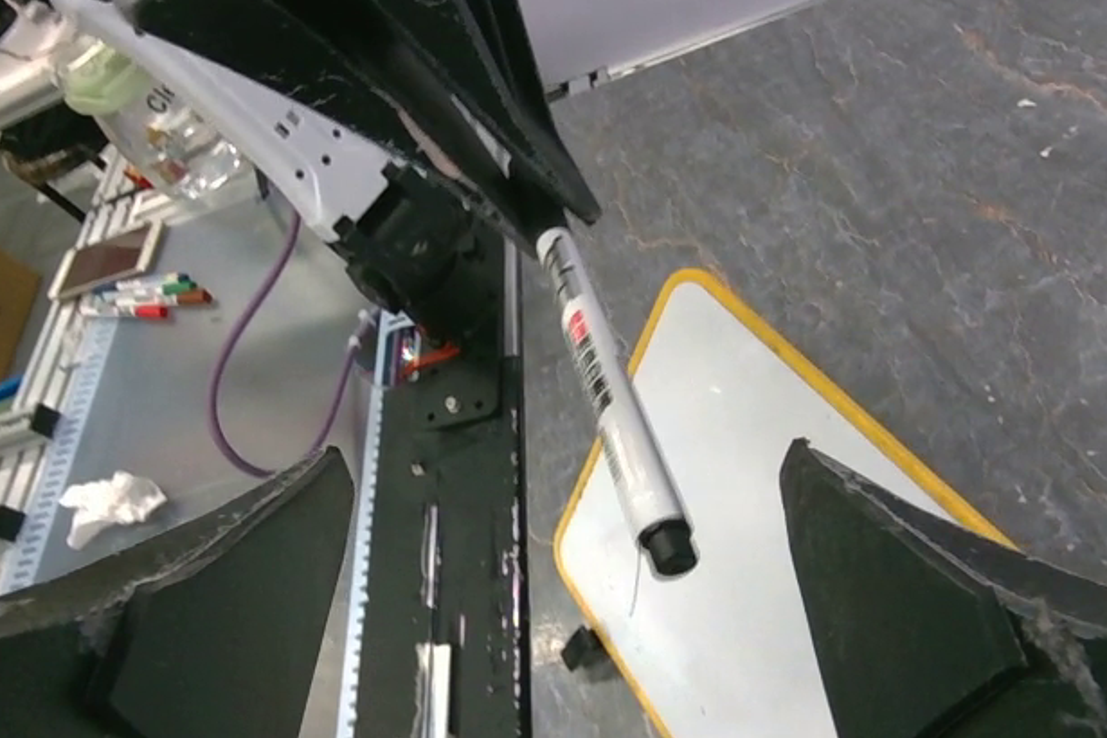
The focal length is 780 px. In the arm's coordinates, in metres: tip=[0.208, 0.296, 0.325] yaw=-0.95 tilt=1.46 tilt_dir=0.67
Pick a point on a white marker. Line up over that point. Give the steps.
White marker: pixel (643, 483)
Going straight down, the gripper lands at: (765, 685)
Gap right in the picture ≈ 0.013 m (as if seen from straight overhead; perspective puts the point's pixel left of the landing spot)
Gap up in the picture ≈ -0.002 m
Picture right, in the arm's axes = (cos(yaw), sin(yaw)) = (cos(-0.95), sin(-0.95)) = (0.582, -0.813)
Picture up, in the arm's axes = (-sin(yaw), cos(yaw)) = (0.813, 0.582)
Move = gap right × picture right + gap up × picture up = 0.013 × (0.582, -0.813) + (-0.002) × (0.813, 0.582) = (0.006, -0.012) m
Goal = tip + move = (0.208, 0.296) + (0.006, -0.012) = (0.214, 0.284) m
Distance to move = √(0.006² + (-0.012)²) = 0.013 m
Already lined up (within 0.02 m)? 0.013 < 0.02, so yes
